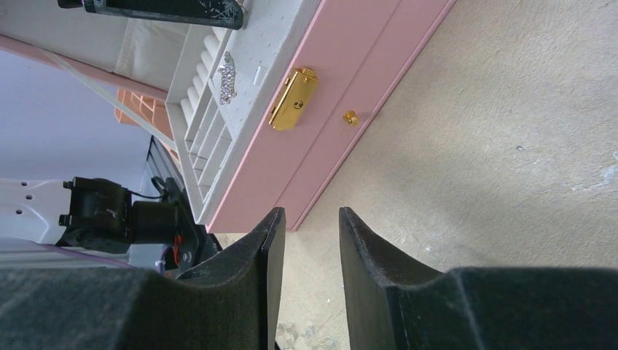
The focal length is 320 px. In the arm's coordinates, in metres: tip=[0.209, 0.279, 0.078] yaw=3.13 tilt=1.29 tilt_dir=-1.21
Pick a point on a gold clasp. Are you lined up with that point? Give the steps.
Gold clasp: at (294, 94)
Where the gripper would land if it went straight down: (401, 220)
Offset right in the image ≈ -0.010 m
Offset up in the image ≈ 0.063 m
Image right, in the arm's axes = (cos(yaw), sin(yaw)) = (cos(3.13), sin(3.13)) = (-1.000, 0.012)
Image up, in the arm's axes = (-sin(yaw), cos(yaw)) = (-0.012, -1.000)
Move = offset right · image right + offset up · image up = -0.010 · (-1.000, 0.012) + 0.063 · (-0.012, -1.000) = (0.009, -0.063) m
New position = tip + move = (0.209, 0.279) + (0.009, -0.063) = (0.218, 0.216) m
Distance to move = √(0.009² + (-0.063)²) = 0.064 m
Lined up (within 0.02 m)? 0.064 ≥ 0.02, so no
